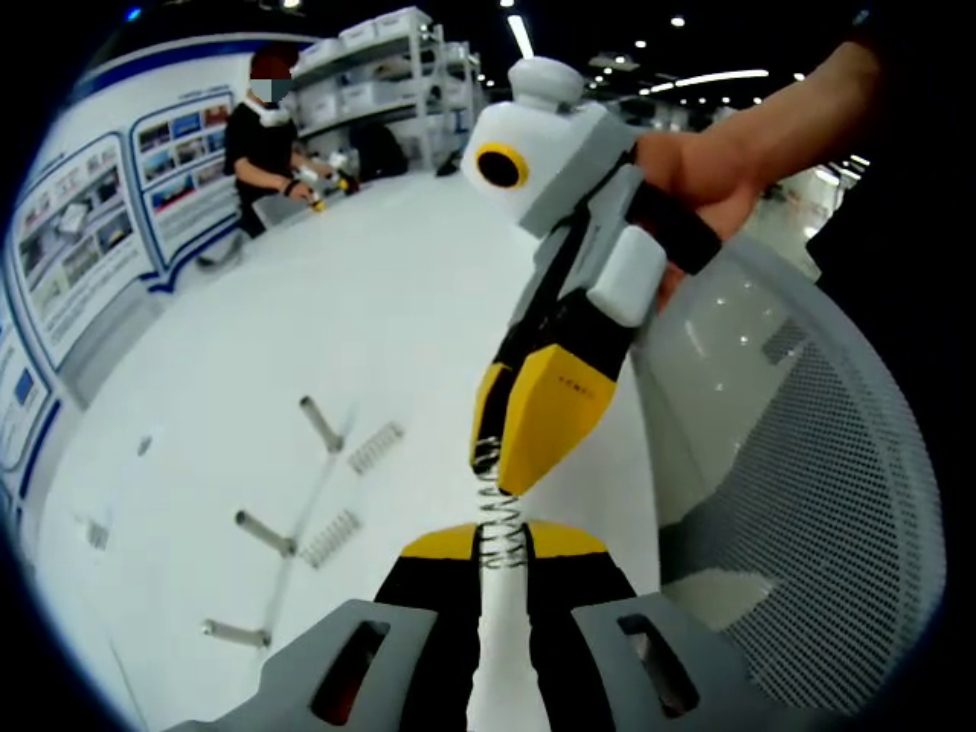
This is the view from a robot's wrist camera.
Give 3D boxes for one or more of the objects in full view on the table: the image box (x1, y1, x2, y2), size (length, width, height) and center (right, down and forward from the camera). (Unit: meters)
1. metal pin: [235, 509, 296, 558], [0.015, 0.009, 0.056], [-0.145, 0.111, 0.155] m
2. metal pin: [299, 395, 345, 453], [0.013, 0.011, 0.054], [-0.127, 0.048, 0.224] m

